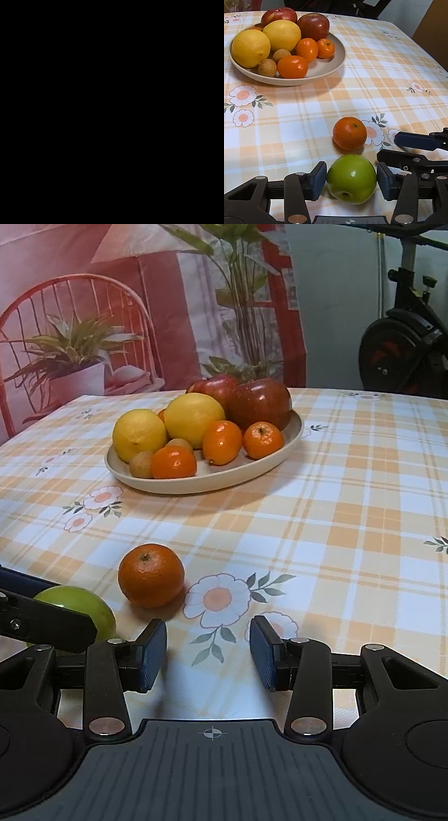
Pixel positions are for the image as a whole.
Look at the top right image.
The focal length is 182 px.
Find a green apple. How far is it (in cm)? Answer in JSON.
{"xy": [351, 179], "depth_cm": 13.5}
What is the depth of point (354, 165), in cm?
14.2
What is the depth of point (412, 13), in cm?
115.6
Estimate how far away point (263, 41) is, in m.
0.211
